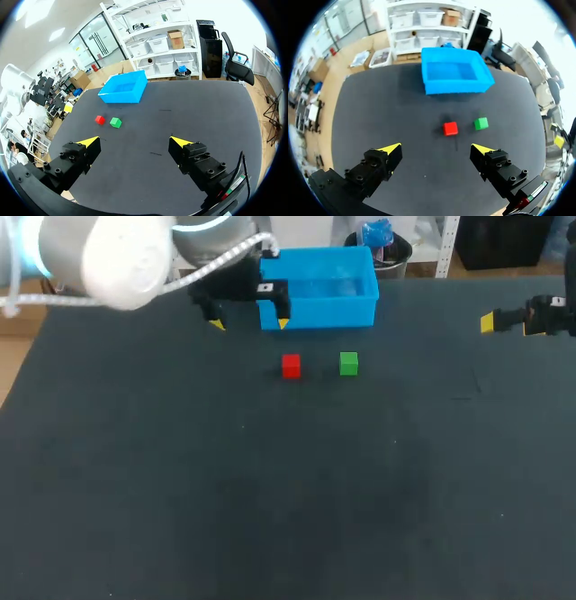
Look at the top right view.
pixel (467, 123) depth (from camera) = 27.8 cm
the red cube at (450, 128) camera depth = 23.8 cm
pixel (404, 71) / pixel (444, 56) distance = 16.7 cm
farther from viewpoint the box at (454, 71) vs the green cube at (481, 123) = The box
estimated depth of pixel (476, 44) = 124.4 cm
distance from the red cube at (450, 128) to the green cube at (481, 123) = 9.5 cm
